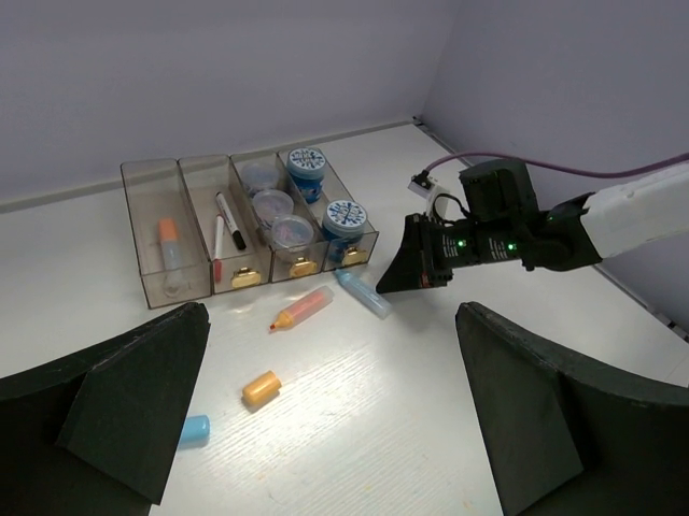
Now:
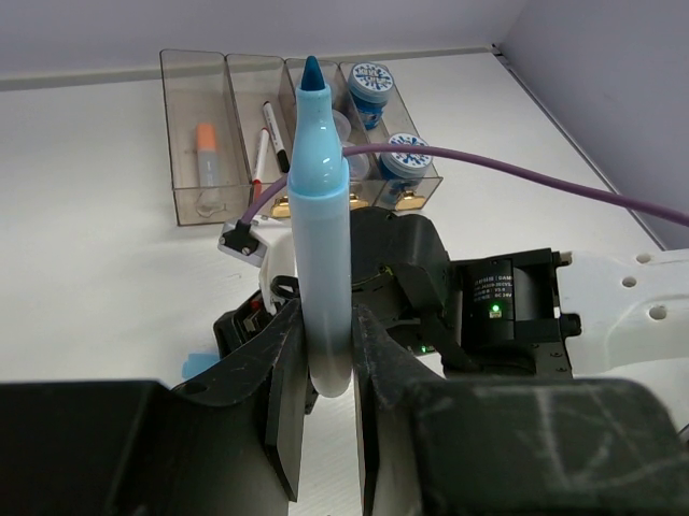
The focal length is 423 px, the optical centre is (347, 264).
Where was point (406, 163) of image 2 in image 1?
[344, 225]
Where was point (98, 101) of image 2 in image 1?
[68, 214]
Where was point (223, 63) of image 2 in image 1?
[176, 167]
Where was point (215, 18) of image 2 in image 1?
[166, 131]
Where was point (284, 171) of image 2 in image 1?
[241, 248]
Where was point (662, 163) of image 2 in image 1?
[570, 191]
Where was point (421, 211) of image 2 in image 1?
[367, 264]
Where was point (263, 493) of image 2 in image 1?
on the gripper
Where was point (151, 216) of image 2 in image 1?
[123, 305]
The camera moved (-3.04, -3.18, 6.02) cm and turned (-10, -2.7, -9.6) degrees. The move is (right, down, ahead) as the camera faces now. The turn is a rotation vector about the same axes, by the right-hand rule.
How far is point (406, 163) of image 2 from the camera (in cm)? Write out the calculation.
Match in image 1: (344, 225)
Lens distortion: small
With the camera's turn undone = (344, 225) rotated by (10, 2.7, 9.6) degrees = (377, 151)
Disparity in x = 377 - 406 = -29 px
Pixels from centre = 377 - 347 = 30 px
Depth = (focal length * move right - pixels from centre * move ahead) / disparity = (423 * (-3.04) - 30 * 6.02) / (-29) = (-1285.92 - 180.6) / (-29) = -1466.52 / (-29) = 50.6 cm
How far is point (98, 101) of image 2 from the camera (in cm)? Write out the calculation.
Match in image 1: (68, 214)
Lens distortion: small
With the camera's turn undone = (68, 214) rotated by (10, 2.7, 9.6) degrees = (102, 94)
Disparity in y = 94 - 101 = -7 px, too small to triangulate
Estimated depth: about 52.4 cm
